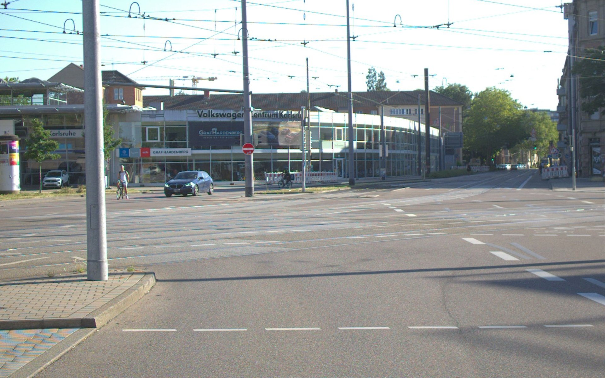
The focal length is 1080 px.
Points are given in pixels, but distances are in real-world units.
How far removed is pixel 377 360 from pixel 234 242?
519 inches

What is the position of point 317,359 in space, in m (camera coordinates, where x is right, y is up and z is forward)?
(0.14, -1.43, 8.92)

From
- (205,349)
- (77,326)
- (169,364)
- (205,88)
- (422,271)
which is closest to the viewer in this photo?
(169,364)

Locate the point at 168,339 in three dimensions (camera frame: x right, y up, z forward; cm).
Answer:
(-121, -140, 986)

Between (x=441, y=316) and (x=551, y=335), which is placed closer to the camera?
(x=551, y=335)

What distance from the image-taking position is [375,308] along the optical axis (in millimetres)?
12234

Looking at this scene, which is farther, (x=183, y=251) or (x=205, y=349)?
(x=183, y=251)

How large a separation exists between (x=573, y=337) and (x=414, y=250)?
375 inches

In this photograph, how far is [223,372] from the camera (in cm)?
835

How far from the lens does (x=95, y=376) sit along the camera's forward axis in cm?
821

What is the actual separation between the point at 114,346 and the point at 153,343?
0.40 meters

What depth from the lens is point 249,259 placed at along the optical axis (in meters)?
18.2

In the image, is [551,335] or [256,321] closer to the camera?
[551,335]

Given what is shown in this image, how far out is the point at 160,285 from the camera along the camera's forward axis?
45.7 feet

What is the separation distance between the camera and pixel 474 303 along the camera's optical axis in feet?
42.5

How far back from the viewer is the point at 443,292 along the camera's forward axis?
1393 cm

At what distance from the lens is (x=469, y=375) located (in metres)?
8.22

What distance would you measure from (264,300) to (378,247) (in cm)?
775

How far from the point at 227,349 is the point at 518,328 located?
3.16 meters

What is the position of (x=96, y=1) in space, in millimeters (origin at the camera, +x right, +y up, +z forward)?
(-2558, 2288, 13521)

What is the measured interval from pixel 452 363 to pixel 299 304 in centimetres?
408

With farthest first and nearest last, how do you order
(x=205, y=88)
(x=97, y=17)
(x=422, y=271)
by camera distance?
(x=205, y=88) > (x=422, y=271) > (x=97, y=17)

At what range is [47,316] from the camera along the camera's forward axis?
10.4 m
